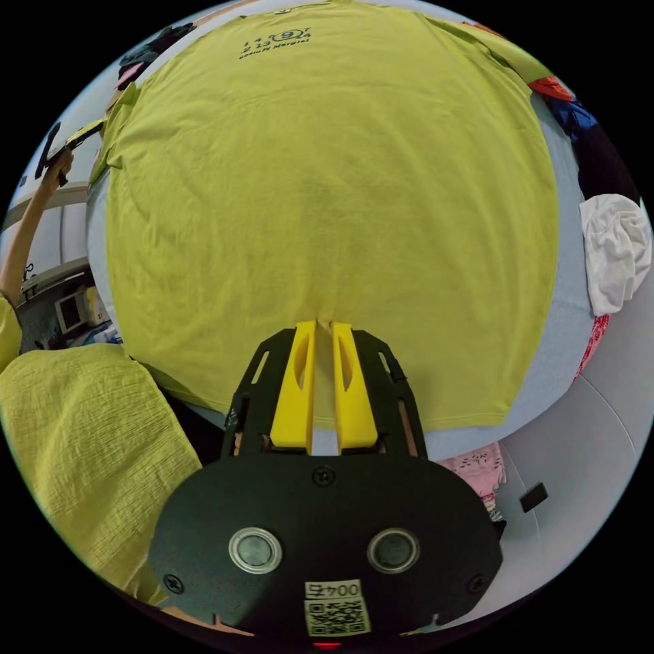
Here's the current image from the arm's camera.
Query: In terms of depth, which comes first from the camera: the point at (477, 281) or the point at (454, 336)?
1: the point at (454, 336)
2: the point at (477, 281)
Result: 2
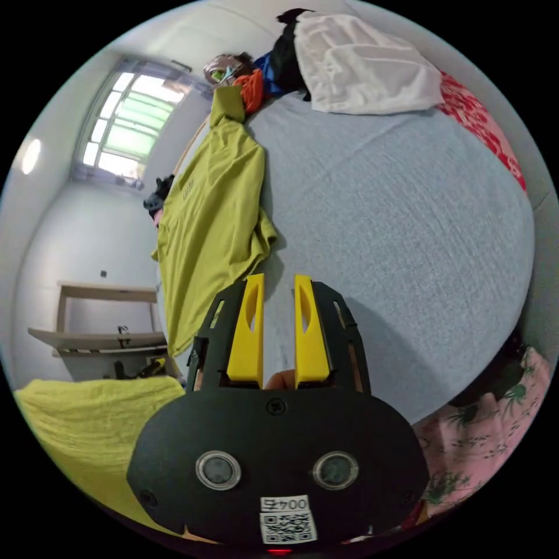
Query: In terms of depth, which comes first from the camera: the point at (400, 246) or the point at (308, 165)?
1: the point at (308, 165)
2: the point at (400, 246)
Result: 2
